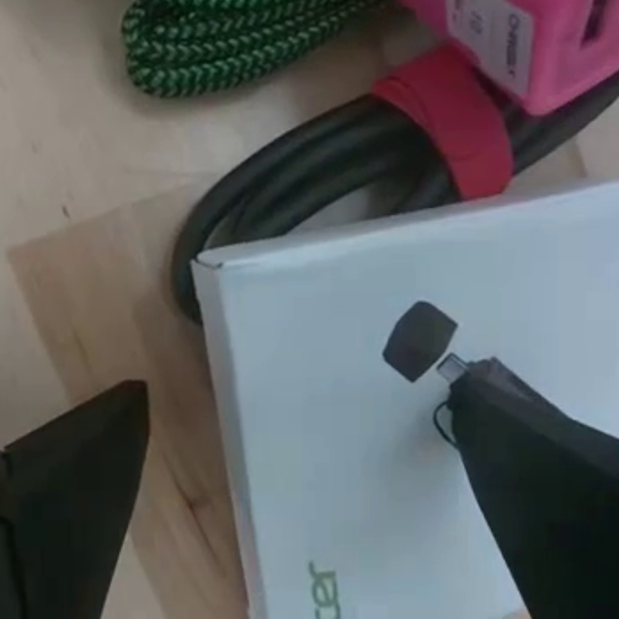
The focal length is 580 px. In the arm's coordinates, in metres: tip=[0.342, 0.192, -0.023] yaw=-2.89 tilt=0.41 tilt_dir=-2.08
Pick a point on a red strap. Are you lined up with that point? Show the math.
Red strap: at (433, 88)
Where the gripper would land: (305, 401)
Error right in the picture ≈ 0.018 m
Error up in the picture ≈ 0.056 m
Picture right, in the arm's axes = (cos(yaw), sin(yaw)) = (cos(-2.89), sin(-2.89)) = (-0.969, -0.249)
Picture up, in the arm's axes = (-sin(yaw), cos(yaw)) = (0.249, -0.969)
Move = error right × picture right + error up × picture up = 0.018 × (-0.969, -0.249) + 0.056 × (0.249, -0.969) = (-0.003, -0.059) m
Target = tip + move = (0.342, 0.192) + (-0.003, -0.059) = (0.339, 0.133) m
Distance to move = √((-0.003)² + (-0.059)²) = 0.059 m
Lined up (within 0.02 m)? 0.059 ≥ 0.02, so no
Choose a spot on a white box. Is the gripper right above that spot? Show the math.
White box: at (578, 274)
Where the gripper would land: (305, 401)
Error right in the picture ≈ 0.038 m
Error up in the picture ≈ 0.024 m
Picture right, in the arm's axes = (cos(yaw), sin(yaw)) = (cos(-2.89), sin(-2.89)) = (-0.969, -0.249)
Picture up, in the arm's axes = (-sin(yaw), cos(yaw)) = (0.249, -0.969)
Move = error right × picture right + error up × picture up = 0.038 × (-0.969, -0.249) + 0.024 × (0.249, -0.969) = (-0.031, -0.033) m
Target = tip + move = (0.342, 0.192) + (-0.031, -0.033) = (0.311, 0.159) m
Distance to move = √((-0.031)² + (-0.033)²) = 0.045 m
Lined up (within 0.02 m)? 0.045 ≥ 0.02, so no
